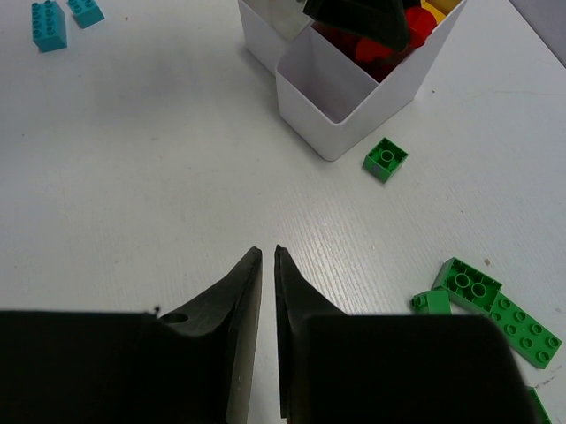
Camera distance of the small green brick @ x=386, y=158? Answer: 37.0cm.
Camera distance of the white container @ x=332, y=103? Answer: 38.1cm.
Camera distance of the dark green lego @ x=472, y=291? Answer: 30.7cm.
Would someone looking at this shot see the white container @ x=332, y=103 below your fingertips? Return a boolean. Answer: False.
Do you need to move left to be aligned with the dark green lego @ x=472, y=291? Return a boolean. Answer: False
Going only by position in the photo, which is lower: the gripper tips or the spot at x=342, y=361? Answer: The spot at x=342, y=361.
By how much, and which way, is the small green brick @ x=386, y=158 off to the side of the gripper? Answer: 11.5cm to the right.
